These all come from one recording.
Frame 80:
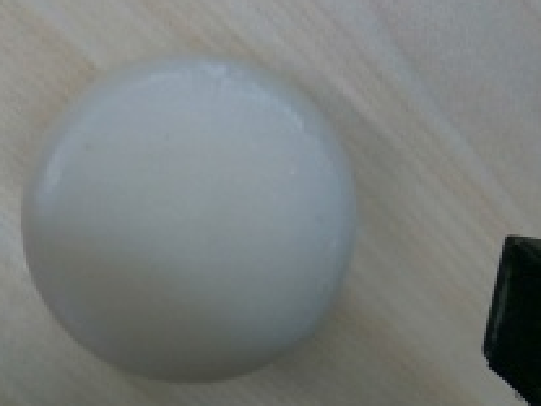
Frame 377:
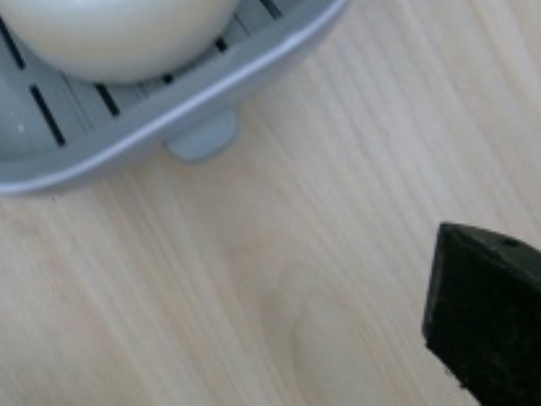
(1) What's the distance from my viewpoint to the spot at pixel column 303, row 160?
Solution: 8.1 in or so.
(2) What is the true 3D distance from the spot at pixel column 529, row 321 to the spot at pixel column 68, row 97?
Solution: Estimated: 5.0 in.
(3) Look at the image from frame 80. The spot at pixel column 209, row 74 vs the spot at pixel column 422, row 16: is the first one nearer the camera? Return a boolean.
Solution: true
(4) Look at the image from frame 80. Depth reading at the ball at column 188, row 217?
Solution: It's roughly 4.0 in from the lens.
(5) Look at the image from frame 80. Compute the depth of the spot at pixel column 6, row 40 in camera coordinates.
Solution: It's 4.9 in away.
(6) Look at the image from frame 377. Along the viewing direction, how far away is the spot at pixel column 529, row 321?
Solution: Looks like 3.2 in.
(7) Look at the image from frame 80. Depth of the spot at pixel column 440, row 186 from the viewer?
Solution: Estimated at 5.9 in.
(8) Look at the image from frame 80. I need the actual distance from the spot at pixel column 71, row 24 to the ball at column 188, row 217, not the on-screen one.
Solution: About 2.3 in, straight-line.
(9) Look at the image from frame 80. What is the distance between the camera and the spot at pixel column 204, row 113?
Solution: Roughly 4.0 in.
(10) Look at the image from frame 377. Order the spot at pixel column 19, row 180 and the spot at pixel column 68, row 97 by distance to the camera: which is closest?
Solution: The spot at pixel column 19, row 180 is closer.
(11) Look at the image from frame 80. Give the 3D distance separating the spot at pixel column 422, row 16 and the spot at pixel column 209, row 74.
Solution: About 2.5 in.
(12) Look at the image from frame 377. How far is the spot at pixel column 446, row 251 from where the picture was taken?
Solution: It's 3.9 in away.
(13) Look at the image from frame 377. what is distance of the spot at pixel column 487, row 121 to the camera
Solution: Roughly 8.6 in from the viewpoint.
